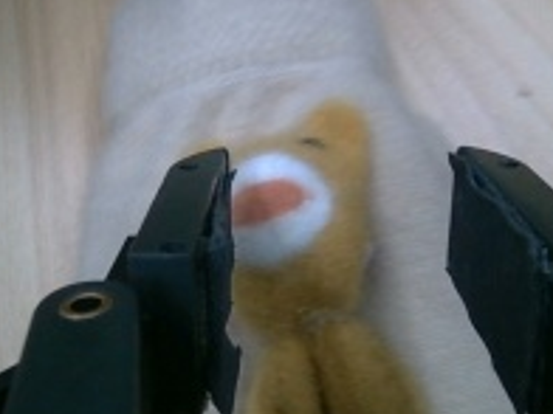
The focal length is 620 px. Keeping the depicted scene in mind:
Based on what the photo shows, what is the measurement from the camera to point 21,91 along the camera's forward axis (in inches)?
7.80

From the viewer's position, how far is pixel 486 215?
0.09 m

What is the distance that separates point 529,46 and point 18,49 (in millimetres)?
169

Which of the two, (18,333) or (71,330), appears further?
(18,333)

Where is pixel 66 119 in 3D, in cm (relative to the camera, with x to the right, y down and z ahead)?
(-6.6, -2.8, 19.2)

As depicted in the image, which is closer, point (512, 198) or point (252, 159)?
point (512, 198)

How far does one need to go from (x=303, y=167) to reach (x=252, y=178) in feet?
0.04

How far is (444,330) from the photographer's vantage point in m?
0.13

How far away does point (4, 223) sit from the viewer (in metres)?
0.18

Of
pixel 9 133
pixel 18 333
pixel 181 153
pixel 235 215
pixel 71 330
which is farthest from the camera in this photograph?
pixel 9 133

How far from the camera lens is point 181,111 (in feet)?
0.46

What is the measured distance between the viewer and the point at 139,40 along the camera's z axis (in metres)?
0.16

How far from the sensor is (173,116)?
140 mm

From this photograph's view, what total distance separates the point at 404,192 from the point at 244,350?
48mm

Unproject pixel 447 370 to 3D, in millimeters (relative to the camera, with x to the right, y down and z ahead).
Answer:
(34, 32, 123)

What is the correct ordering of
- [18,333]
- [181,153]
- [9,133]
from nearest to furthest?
[181,153] → [18,333] → [9,133]

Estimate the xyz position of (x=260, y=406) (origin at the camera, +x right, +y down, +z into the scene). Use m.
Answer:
(-0.003, 0.037, 0.117)

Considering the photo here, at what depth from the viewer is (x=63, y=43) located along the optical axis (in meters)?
0.20

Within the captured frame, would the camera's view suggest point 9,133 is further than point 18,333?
Yes

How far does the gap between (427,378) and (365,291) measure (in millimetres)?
20

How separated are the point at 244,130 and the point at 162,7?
5.1 cm

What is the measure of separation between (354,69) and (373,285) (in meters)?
0.05

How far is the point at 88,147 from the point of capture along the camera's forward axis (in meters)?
0.19
